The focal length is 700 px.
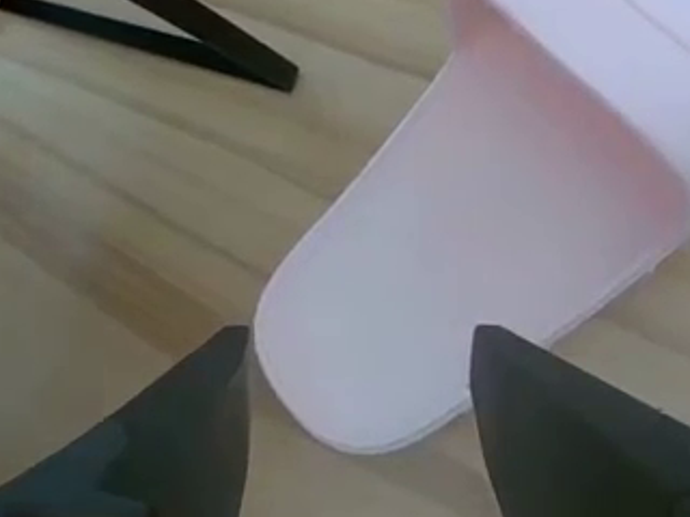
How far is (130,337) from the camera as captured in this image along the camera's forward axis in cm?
30.4

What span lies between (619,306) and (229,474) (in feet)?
0.56

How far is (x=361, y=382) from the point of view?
22.3 cm

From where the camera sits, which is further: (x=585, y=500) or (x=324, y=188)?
(x=324, y=188)

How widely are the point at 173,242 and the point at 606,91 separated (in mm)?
190

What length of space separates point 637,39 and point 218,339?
140mm

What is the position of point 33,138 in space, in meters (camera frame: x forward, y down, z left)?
(0.347, -0.061, 0.160)

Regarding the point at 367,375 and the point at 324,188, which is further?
the point at 324,188

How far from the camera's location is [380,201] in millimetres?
229

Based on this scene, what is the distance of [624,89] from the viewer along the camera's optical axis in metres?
0.18

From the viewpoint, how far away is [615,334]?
22.5 centimetres

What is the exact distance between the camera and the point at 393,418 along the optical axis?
0.22m

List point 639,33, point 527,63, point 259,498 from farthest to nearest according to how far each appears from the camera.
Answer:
point 259,498 → point 527,63 → point 639,33

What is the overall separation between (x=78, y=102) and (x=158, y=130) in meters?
0.06

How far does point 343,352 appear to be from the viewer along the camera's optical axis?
22.6cm

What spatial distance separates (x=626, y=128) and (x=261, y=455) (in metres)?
0.17

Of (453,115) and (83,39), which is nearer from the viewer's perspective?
(453,115)

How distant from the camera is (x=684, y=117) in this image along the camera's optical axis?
175mm

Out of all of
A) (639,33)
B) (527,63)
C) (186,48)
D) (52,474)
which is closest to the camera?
(52,474)

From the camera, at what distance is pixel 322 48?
11.08 inches

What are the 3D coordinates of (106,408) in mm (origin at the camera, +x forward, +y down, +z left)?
(305, 66, 105)

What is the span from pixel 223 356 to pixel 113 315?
0.776 ft

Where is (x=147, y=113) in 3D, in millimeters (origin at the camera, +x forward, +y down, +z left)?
(317, -67, 92)
